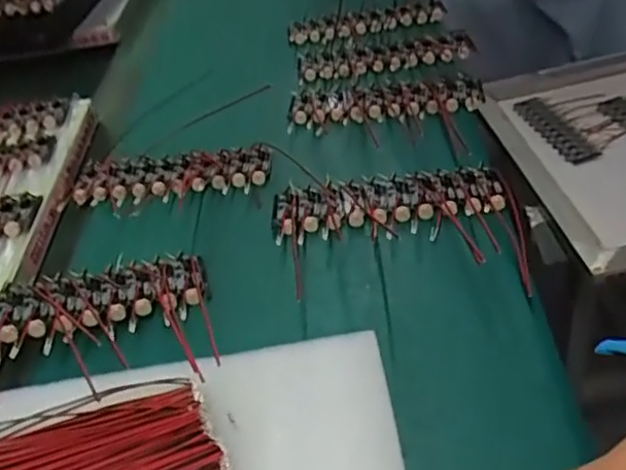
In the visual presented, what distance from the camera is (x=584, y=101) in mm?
971

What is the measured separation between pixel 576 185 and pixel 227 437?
670mm

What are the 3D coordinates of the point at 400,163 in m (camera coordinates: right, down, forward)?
(0.064, -0.053, 0.478)

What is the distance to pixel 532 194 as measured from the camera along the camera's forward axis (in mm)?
811

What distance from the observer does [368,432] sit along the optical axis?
317mm

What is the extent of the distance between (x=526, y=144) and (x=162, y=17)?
1.713 feet

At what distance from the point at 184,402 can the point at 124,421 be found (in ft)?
0.102

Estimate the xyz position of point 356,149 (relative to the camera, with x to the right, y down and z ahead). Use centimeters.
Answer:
(3.4, -6.6, 50.8)

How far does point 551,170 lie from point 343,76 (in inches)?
15.55

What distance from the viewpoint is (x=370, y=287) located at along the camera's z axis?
40.5 centimetres

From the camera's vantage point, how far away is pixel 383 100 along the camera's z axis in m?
0.554

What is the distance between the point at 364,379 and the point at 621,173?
2.128 feet

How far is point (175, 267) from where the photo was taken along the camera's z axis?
436 millimetres

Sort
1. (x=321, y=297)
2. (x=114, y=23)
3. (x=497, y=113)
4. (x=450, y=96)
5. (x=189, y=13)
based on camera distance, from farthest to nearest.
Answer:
(x=497, y=113)
(x=189, y=13)
(x=114, y=23)
(x=450, y=96)
(x=321, y=297)

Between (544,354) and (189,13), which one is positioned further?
(189,13)

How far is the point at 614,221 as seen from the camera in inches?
32.20

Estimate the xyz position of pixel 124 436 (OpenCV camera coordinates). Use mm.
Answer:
(-93, 99, 319)

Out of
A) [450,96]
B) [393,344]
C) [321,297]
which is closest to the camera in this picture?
[393,344]

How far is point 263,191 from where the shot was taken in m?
0.497

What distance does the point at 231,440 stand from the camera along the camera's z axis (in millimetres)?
326

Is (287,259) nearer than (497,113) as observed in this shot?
Yes

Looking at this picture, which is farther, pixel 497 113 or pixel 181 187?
pixel 497 113

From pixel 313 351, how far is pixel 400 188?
6.17 inches
